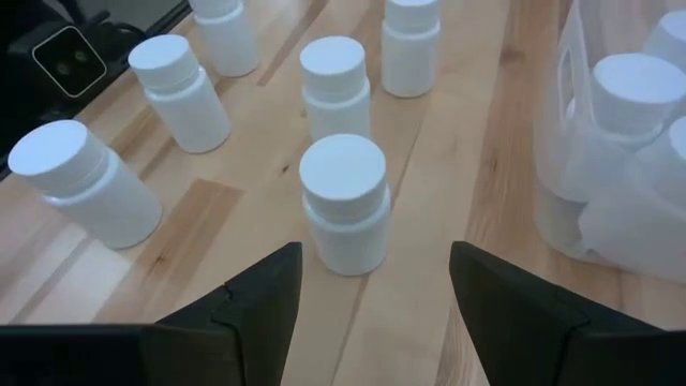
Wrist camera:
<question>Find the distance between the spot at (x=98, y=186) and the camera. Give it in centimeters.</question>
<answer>around 17.3 centimeters</answer>
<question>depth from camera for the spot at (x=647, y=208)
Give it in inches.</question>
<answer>around 5.6 inches</answer>
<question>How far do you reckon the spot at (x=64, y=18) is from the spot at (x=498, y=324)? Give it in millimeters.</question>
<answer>around 370 millimeters</answer>
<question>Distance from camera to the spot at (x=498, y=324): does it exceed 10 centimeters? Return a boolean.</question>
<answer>false</answer>
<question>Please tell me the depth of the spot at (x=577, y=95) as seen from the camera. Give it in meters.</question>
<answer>around 0.162 meters</answer>
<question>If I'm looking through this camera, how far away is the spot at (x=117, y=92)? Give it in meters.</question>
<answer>around 0.300 meters</answer>
